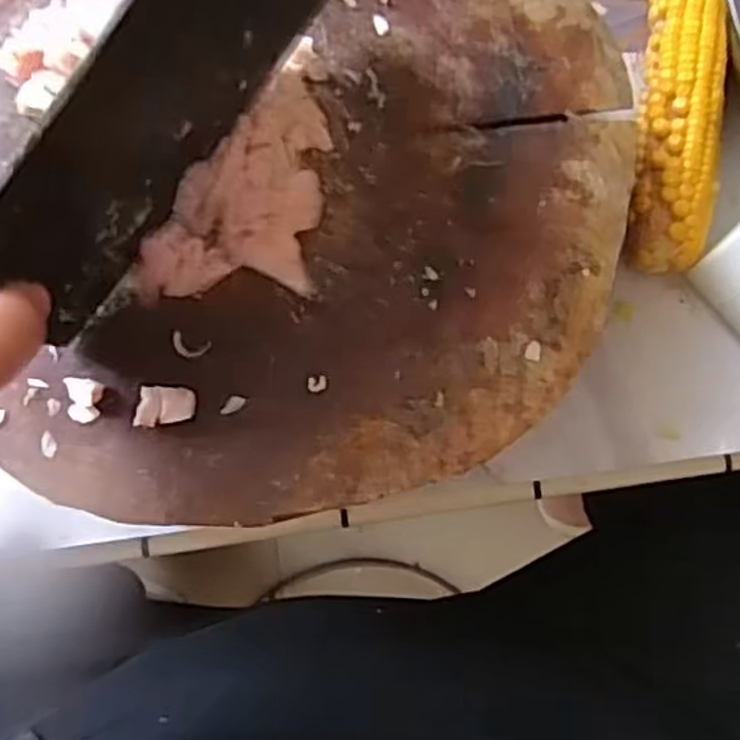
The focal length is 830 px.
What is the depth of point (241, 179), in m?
0.319
